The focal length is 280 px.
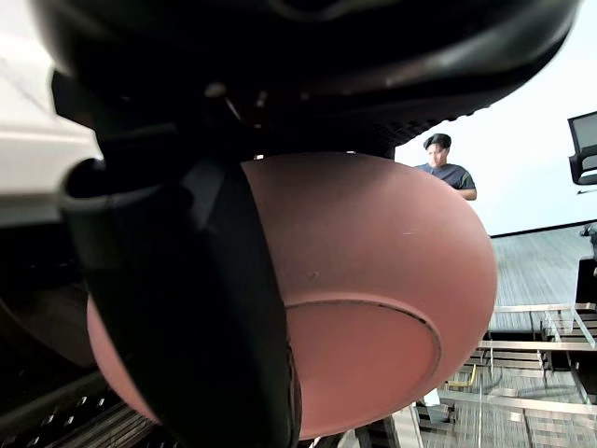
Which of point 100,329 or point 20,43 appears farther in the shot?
point 20,43

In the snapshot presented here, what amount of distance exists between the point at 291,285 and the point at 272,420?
3.1 cm

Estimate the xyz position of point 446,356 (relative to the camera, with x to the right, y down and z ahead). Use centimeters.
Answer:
(5.5, 5.0, 11.0)

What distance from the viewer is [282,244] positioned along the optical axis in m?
0.07

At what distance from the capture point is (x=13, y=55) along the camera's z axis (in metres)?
0.14

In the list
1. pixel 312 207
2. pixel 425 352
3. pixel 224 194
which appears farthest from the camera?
pixel 425 352

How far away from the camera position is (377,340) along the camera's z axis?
0.345 ft

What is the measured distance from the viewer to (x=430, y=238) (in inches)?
3.41

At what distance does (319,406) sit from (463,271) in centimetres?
8.8

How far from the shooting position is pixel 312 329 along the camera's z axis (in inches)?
3.94

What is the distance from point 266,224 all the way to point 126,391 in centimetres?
8.9

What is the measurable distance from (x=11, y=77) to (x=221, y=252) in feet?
0.68

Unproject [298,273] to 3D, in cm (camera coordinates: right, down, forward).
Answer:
(-0.2, 1.2, 7.4)

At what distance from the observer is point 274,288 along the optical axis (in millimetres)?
67

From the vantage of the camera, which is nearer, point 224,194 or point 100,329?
point 224,194

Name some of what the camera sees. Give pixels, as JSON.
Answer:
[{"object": "person", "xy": [449, 169]}]

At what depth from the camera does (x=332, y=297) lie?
0.250ft

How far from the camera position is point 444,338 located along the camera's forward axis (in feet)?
0.34
